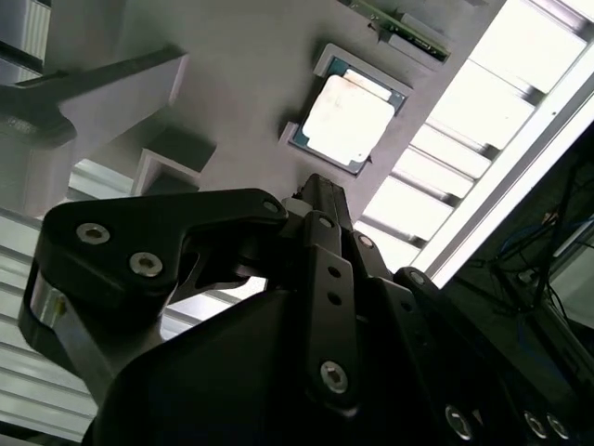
Which one is more distant from the lens: the surface at (525,337) or the surface at (398,98)? Reply in plain English. Of the surface at (525,337) and the surface at (398,98), the more distant from the viewpoint is the surface at (525,337).
Tell me the distance from the camera to the surface at (370,53). Measure in centimeters. Reply in plain English. The depth of the surface at (370,53) is 20.6 centimeters.
The surface at (50,198) closer than 21 centimeters to the lens? yes
Which one is more in the foreground, the surface at (36,340) or the surface at (75,198)? Reply in plain English. For the surface at (36,340) versus the surface at (75,198), closer to the camera is the surface at (36,340).
Find out if the surface at (286,188) is farther than 10 centimeters from the camera yes
How far is the surface at (525,337) away from the surface at (286,188) (centimeters)? Reply in plain English. A straight line from the surface at (525,337) to the surface at (286,188) would be 154.5 centimeters long.
